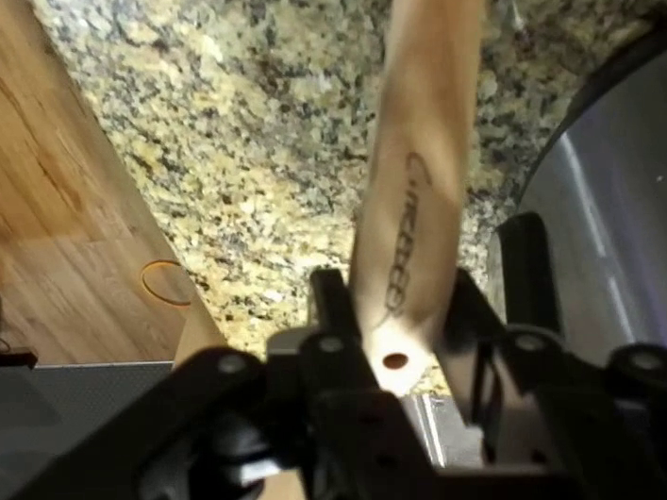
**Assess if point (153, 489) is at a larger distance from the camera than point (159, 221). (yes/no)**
No

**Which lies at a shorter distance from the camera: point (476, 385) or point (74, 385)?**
Point (476, 385) is closer.

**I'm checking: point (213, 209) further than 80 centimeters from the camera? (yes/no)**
No

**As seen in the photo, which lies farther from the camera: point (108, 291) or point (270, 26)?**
Point (108, 291) is more distant.

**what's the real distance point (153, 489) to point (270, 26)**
Straight line: 25.0 centimeters.

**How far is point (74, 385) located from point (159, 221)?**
The distance is about 226.0 centimeters.

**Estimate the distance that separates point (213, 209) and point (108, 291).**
Straight line: 169.5 centimeters.

